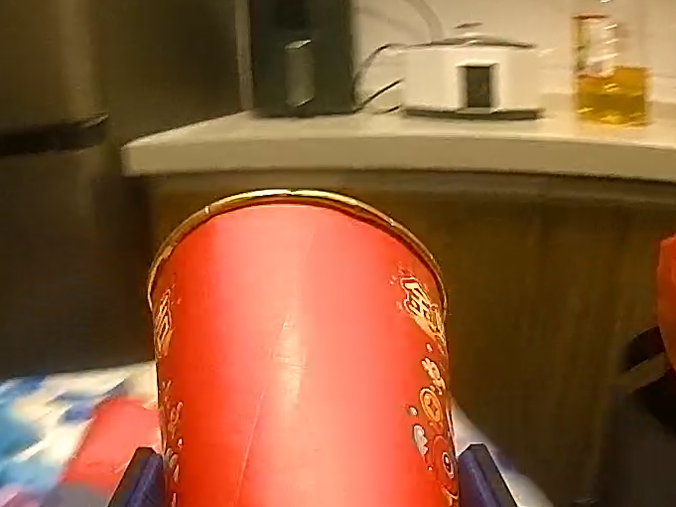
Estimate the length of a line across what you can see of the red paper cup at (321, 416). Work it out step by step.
Actual size ≈ 5.5 cm
Edges: (161, 430), (450, 405)
Apparent size = √((450 - 161)² + (430 - 405)²) = 290 px
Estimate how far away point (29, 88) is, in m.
0.793
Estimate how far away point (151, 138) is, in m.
0.968
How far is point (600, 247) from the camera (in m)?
0.821
